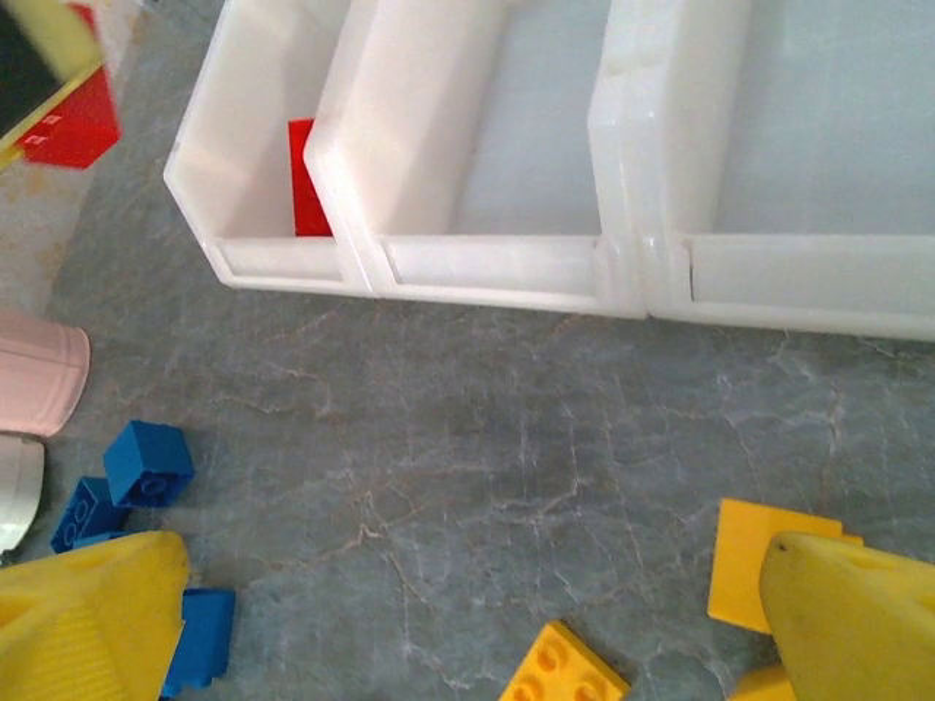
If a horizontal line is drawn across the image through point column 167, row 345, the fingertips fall below it.
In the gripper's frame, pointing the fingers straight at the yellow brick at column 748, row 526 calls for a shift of 7 centimeters right and 4 centimeters down.
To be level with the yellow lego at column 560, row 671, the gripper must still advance 5 centimeters.
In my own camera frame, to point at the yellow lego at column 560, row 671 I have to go down.
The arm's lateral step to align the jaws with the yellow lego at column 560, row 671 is 3 centimeters right.
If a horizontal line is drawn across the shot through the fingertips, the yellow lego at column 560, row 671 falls below it.
